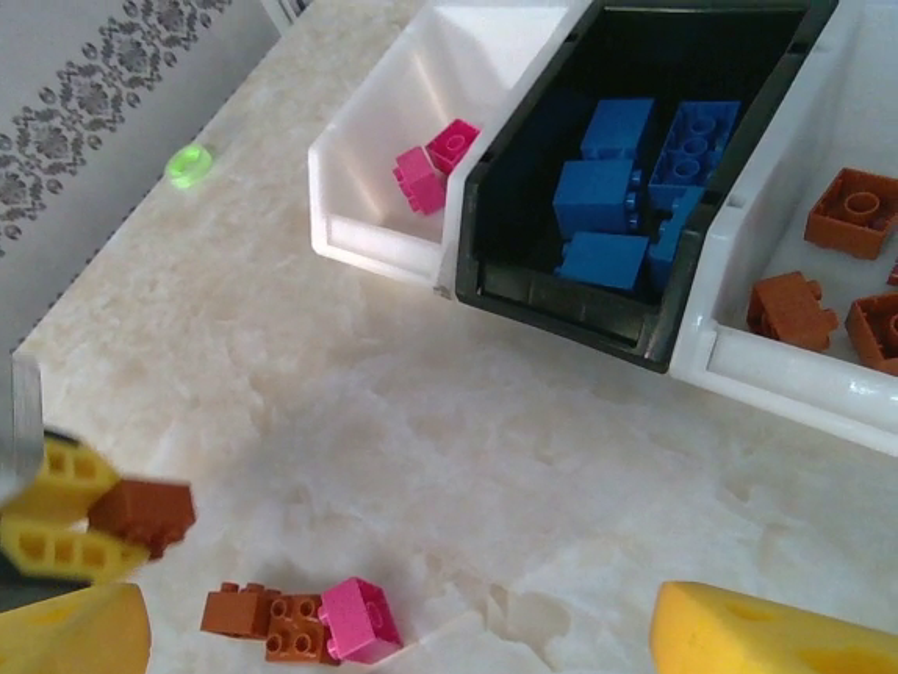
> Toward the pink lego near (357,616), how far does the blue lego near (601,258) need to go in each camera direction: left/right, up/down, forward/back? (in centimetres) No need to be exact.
Left by 12 cm, then down by 17 cm, then back by 3 cm.
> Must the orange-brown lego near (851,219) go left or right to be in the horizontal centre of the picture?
Left.
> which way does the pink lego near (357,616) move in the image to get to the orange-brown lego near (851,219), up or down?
Up.
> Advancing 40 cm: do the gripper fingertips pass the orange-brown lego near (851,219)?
Yes.
